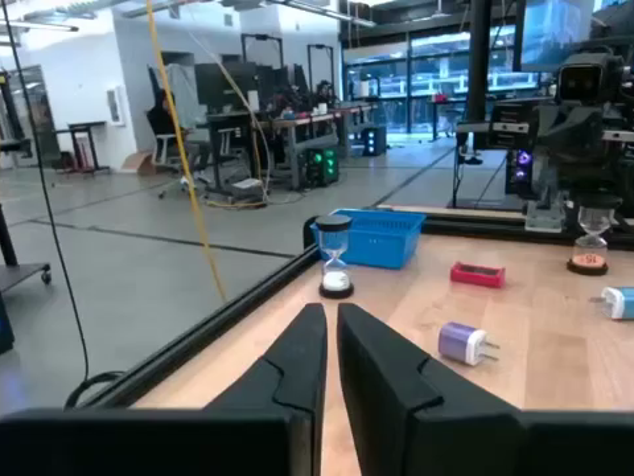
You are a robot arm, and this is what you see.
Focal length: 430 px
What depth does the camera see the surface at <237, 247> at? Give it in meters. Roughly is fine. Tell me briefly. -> Along the camera's viewing axis, the surface at <237, 247> is 3.1 m out.
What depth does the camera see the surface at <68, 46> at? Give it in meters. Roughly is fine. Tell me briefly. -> Along the camera's viewing axis, the surface at <68, 46> is 5.4 m out.
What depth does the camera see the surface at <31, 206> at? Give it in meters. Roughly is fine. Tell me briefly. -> Along the camera's viewing axis, the surface at <31, 206> is 4.5 m out.
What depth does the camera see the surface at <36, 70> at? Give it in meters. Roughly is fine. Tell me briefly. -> Along the camera's viewing axis, the surface at <36, 70> is 5.5 m out.
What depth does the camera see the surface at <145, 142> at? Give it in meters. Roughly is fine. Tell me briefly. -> Along the camera's viewing axis, the surface at <145, 142> is 5.9 m out.
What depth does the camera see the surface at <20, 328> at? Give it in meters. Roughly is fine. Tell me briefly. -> Along the camera's viewing axis, the surface at <20, 328> is 2.2 m out.
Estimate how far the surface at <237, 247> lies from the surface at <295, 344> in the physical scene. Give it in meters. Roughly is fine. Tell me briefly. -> Measured in 3D, the distance from the surface at <295, 344> to the surface at <237, 247> is 3.1 m.
